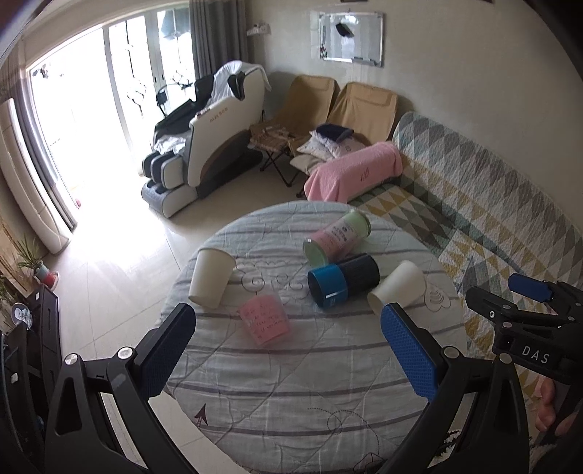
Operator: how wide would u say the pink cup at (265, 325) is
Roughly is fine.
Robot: About 0.06m
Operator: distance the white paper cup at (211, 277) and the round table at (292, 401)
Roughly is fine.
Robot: About 0.23m
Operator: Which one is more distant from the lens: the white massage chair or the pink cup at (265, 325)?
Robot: The white massage chair
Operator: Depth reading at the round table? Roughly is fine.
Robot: About 0.25m
